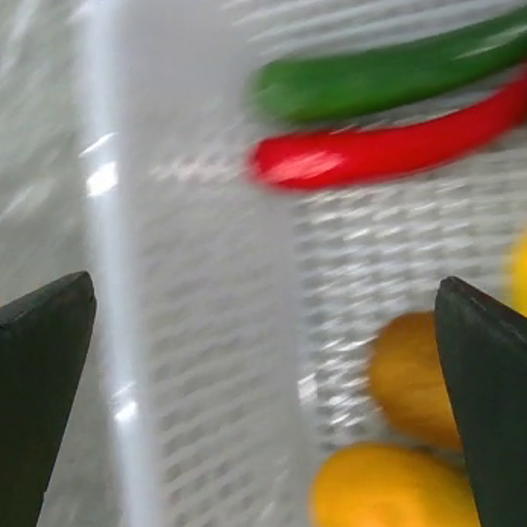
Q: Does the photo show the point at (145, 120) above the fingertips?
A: Yes
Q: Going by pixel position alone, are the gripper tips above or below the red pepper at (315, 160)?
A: Below
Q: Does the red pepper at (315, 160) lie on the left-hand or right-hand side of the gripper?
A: Right
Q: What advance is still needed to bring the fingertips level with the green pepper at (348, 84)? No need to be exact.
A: 13cm
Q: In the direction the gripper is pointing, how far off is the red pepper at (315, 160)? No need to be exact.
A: 11cm
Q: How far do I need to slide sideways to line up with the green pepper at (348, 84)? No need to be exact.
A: Right 3cm
